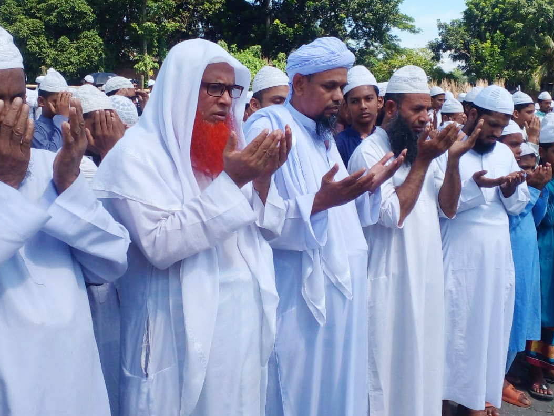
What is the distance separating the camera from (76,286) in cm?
194

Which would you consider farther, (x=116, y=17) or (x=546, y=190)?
(x=116, y=17)

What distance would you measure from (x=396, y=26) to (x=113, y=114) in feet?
79.8

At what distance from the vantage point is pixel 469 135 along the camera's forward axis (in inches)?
166

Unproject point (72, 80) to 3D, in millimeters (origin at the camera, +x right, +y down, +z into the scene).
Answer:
(-7395, -4615, 21518)

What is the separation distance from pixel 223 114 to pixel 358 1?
79.6 ft

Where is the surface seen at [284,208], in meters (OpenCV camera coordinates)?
(0.03, 0.00, 2.64)

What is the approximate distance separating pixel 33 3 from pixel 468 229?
21.5 metres

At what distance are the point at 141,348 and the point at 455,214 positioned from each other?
2511mm

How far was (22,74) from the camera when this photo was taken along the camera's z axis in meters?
1.89

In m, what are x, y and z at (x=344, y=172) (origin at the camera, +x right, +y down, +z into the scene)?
(0.41, -0.22, 3.63)

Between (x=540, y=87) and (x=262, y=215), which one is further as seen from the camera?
(x=540, y=87)

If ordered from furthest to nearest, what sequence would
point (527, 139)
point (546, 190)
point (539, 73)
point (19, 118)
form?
point (539, 73)
point (527, 139)
point (546, 190)
point (19, 118)

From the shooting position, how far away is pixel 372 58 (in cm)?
2541

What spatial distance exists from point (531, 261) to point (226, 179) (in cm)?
306

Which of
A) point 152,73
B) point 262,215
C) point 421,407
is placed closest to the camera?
point 262,215

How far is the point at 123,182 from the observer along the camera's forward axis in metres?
2.18

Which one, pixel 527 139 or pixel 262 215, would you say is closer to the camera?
pixel 262 215

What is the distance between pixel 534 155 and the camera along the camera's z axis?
501cm

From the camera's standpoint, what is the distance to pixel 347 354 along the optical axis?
286cm

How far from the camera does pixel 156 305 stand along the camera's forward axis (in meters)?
2.20

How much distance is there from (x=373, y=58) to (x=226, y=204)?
81.0ft

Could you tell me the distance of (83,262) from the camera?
1990 mm
